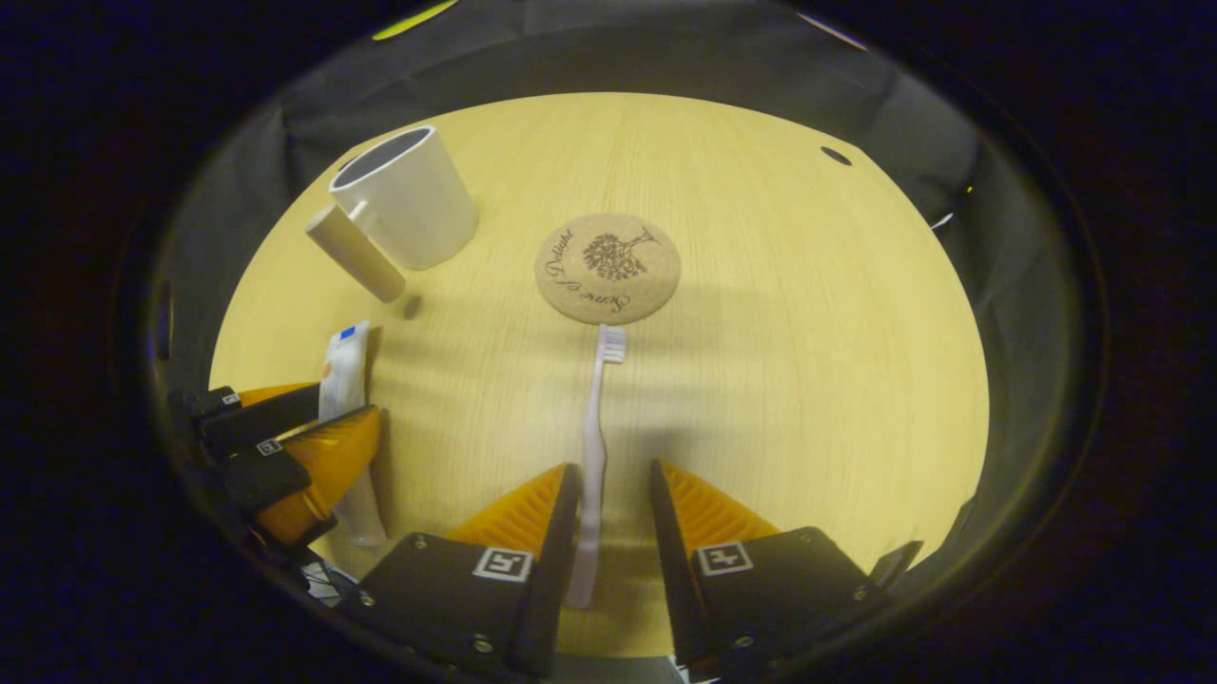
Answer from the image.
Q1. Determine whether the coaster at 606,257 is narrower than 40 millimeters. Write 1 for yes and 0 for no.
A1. 0

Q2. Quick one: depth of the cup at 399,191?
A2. 119 millimeters.

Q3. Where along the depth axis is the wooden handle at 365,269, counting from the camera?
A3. 119 millimeters.

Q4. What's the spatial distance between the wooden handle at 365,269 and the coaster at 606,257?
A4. 145 millimeters.

